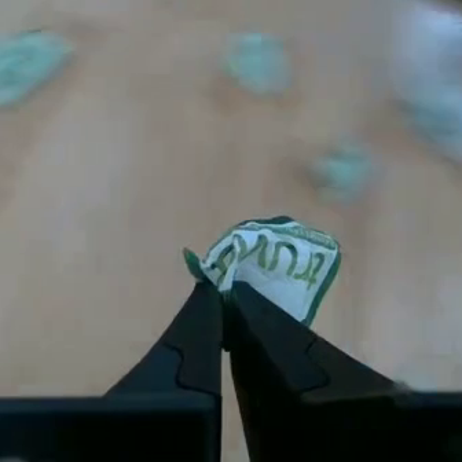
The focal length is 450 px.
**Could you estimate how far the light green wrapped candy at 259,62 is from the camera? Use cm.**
about 31.8 cm

